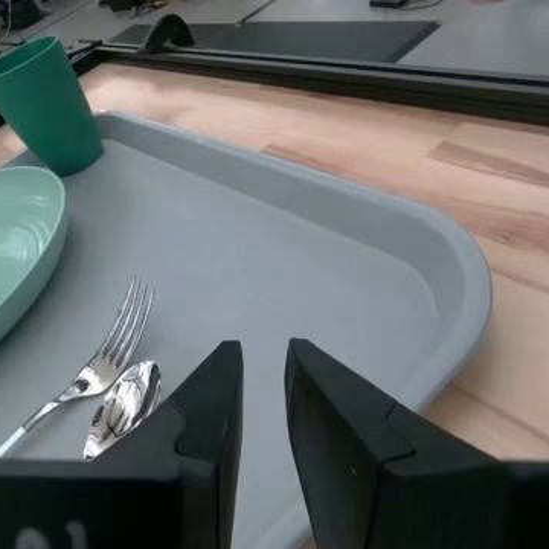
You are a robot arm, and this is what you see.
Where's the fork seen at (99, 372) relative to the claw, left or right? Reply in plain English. With the gripper as reference, the fork seen at (99, 372) sits to the left.
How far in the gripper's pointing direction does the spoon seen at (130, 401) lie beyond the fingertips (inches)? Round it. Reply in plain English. Counting only the direction the gripper points, the spoon seen at (130, 401) is ahead of the jaw tips by 4 inches.
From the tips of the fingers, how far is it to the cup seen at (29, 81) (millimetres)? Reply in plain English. From the end effector fingertips to the cup seen at (29, 81) it is 368 millimetres.
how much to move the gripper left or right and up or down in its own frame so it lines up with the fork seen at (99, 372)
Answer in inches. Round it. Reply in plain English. The alignment correction needed for the fork seen at (99, 372) in the gripper frame is 3 inches left and 3 inches down.
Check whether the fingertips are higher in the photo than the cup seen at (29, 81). No.
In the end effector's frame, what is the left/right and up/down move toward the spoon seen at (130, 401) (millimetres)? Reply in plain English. In gripper coordinates, pointing the fingers straight at the spoon seen at (130, 401) calls for a shift of 52 millimetres left and 80 millimetres down.
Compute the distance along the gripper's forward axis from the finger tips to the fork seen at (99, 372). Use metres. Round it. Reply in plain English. Depth-wise, along the approach, the fork seen at (99, 372) lies in front of the fingers by 0.13 metres.
